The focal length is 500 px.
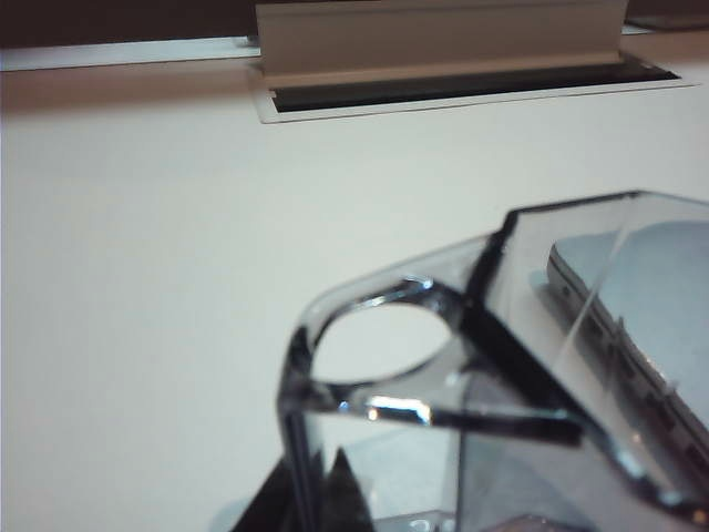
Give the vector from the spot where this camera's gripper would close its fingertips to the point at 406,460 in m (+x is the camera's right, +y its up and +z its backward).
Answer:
(0.023, -0.025, -0.068)

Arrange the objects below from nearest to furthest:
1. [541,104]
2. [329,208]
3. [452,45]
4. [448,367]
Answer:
[448,367]
[329,208]
[541,104]
[452,45]

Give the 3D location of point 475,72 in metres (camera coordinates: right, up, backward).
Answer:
(0.106, 0.184, -0.477)

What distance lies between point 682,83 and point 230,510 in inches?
20.16

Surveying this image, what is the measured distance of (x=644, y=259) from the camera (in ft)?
0.716

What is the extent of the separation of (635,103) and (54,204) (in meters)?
0.430

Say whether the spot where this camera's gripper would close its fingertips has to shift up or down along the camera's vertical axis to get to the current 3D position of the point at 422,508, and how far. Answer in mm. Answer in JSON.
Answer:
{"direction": "down", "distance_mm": 34}

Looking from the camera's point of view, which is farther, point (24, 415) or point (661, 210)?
point (661, 210)

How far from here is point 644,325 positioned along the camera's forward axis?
0.619ft

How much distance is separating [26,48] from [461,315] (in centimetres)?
44.0

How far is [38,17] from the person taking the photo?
41.0 centimetres

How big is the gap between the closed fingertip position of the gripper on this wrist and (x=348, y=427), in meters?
0.079

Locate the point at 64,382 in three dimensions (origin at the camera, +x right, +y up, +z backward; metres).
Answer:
(-0.110, -0.043, -0.186)

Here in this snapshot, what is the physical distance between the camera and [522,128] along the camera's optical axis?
376 millimetres

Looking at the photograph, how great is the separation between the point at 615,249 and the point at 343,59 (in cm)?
32.1

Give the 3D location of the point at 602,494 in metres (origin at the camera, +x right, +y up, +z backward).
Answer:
(0.072, -0.069, -0.152)

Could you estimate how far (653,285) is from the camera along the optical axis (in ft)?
0.676

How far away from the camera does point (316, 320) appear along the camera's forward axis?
0.696ft

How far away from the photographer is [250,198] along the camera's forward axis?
11.35 inches

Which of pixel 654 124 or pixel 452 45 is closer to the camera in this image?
pixel 654 124

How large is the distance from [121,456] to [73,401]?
3.2 cm

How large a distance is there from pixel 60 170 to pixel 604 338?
0.312 m

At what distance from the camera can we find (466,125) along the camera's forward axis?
37.7cm

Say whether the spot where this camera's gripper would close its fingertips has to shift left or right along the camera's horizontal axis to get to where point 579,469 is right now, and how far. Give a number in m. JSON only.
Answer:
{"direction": "right", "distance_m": 0.077}

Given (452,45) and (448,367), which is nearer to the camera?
(448,367)

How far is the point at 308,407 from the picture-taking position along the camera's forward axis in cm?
17.9

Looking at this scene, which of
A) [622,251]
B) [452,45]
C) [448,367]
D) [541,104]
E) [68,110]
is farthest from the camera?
[452,45]
